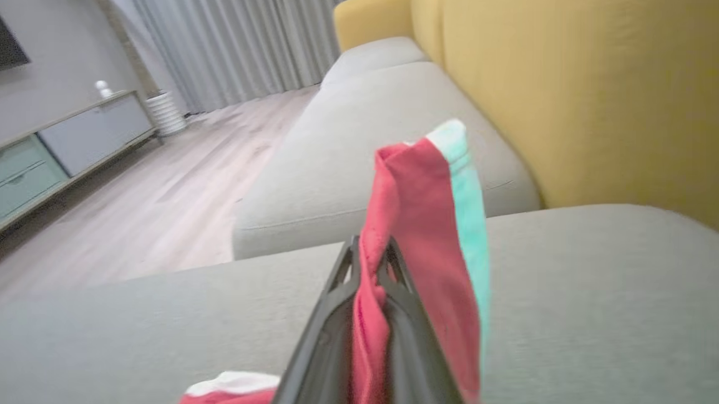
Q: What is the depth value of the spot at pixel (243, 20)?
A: About 3.28 metres
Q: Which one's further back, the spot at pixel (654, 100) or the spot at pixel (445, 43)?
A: The spot at pixel (445, 43)
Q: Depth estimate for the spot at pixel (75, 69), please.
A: About 2.49 metres
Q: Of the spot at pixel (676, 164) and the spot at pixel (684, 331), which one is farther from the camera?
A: The spot at pixel (676, 164)
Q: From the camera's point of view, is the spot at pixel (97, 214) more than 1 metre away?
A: Yep
